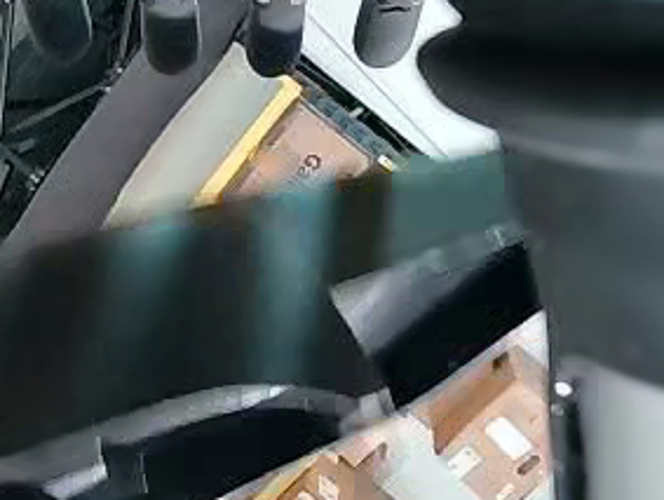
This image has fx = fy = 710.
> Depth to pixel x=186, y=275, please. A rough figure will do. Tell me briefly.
Looking through the camera, pixel x=186, y=275 is about 10 cm away.
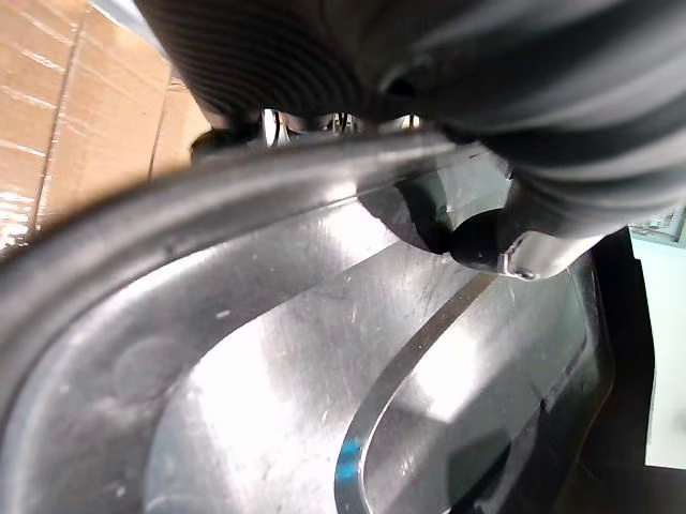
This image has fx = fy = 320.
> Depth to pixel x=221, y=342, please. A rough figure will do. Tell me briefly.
Looking through the camera, pixel x=221, y=342 is about 11 cm away.
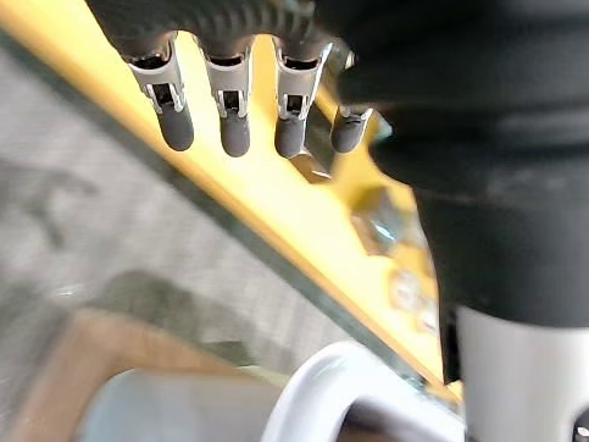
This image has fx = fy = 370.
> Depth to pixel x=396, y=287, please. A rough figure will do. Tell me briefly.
Looking through the camera, pixel x=396, y=287 is about 74 cm away.
